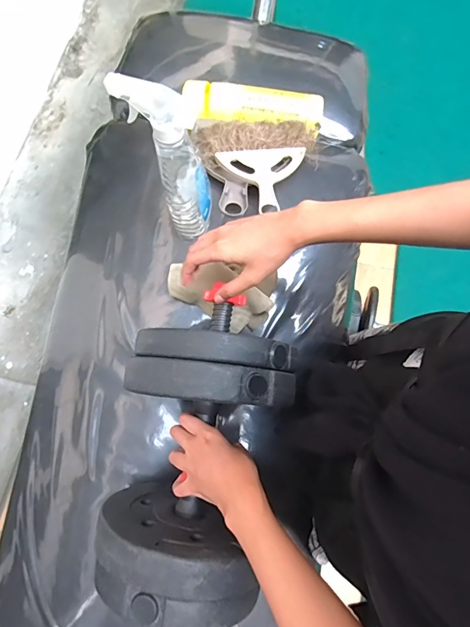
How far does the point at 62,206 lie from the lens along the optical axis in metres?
1.247

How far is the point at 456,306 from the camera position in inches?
45.71

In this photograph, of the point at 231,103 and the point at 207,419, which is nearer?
the point at 207,419

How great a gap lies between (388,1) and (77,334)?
5.544 feet

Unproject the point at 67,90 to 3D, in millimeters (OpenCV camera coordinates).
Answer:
(-562, -748, 1351)

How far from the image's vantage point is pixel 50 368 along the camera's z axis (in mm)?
601

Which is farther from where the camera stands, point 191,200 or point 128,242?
point 128,242

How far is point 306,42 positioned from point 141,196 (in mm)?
459

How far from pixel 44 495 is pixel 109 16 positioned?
1.555 metres

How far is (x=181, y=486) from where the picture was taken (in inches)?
17.39

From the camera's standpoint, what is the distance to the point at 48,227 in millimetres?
1227

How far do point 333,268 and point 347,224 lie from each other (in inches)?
9.76

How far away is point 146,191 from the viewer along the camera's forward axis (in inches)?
24.16

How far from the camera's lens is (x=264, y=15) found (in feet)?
2.886

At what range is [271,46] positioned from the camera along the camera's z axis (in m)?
0.771

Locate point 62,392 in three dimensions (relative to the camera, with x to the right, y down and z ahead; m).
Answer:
(-0.249, 0.115, 0.584)

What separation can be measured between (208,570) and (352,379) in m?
0.229

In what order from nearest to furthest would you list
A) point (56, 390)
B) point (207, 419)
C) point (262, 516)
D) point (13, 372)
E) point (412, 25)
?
point (262, 516) < point (207, 419) < point (56, 390) < point (13, 372) < point (412, 25)

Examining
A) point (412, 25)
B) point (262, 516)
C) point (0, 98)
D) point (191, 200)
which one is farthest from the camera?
point (0, 98)

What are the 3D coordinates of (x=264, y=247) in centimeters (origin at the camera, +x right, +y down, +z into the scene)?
(3.0, -6.7, 40.6)

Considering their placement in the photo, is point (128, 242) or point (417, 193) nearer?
point (417, 193)

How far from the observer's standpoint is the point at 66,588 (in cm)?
52.3

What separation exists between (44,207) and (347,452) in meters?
1.196
